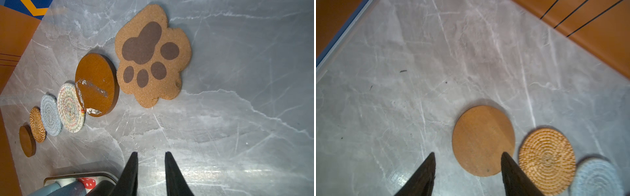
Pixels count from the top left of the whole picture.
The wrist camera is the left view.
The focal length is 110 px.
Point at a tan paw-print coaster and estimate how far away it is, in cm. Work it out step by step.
Location: (152, 55)
Opposite edges: (122, 27), (180, 91)
Size in the image = sqrt((180 - 122)^2 + (91 - 27)^2) = 86 px
True size ≈ 12.4 cm
Distance = focal length * true size / size in the image = 110 * 12.4 / 86 = 15.9 cm
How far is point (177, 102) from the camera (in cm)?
14.5
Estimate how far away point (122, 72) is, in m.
0.174
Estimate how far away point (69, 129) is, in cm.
25.6
